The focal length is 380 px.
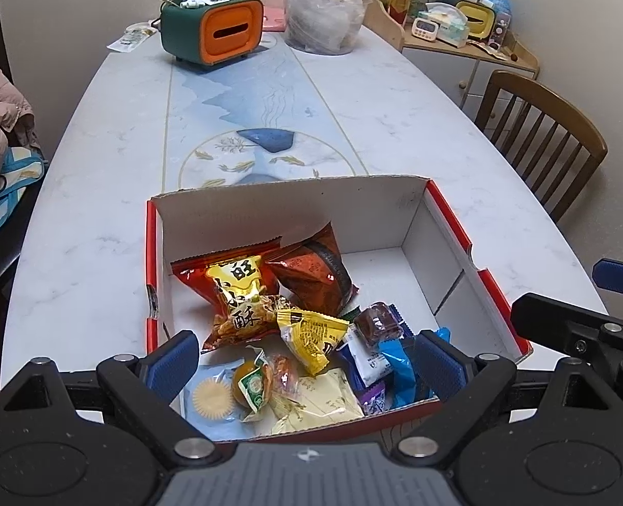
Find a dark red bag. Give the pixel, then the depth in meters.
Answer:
(311, 269), 0.336 meters

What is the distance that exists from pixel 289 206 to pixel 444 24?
39.66 inches

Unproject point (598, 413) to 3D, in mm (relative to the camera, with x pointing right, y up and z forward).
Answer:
(59, -33, 57)

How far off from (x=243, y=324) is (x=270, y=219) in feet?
0.359

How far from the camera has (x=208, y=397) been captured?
0.292 meters

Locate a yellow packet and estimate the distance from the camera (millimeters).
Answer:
(311,333), 312 millimeters

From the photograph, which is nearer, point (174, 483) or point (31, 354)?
point (174, 483)

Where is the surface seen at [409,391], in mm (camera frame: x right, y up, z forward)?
(82, -115, 297)

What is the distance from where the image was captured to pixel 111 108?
23.40 inches

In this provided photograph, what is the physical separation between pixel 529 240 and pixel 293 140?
39.7 cm

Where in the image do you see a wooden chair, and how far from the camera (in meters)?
(545, 139), 1.022 meters

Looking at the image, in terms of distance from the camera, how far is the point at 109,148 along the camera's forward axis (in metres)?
0.521

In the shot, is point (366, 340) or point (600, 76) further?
point (600, 76)

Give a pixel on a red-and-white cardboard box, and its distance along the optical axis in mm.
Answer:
(290, 197), 357 mm

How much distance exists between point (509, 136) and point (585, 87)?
1.113ft

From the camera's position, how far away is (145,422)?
6.4 centimetres

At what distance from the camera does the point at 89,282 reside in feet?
1.204

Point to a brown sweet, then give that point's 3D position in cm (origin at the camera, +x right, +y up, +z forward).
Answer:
[377, 322], at (5.6, -6.0, 32.2)

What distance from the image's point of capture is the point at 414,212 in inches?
16.34

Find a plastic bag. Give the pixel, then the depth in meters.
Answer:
(323,17), 0.781 meters

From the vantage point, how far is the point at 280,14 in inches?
41.06

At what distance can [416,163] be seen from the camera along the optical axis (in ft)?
1.925

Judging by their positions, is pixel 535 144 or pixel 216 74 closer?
pixel 216 74
